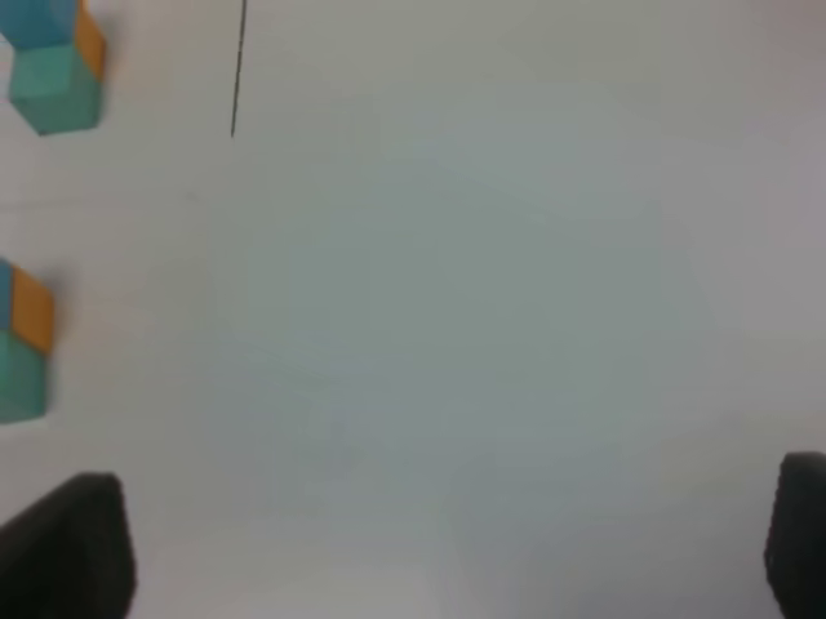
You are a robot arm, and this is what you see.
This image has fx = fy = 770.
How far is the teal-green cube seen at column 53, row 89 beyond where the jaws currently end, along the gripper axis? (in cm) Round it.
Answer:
38 centimeters forward.
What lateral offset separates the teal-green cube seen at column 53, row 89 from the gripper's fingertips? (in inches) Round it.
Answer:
Maybe 8 inches left.
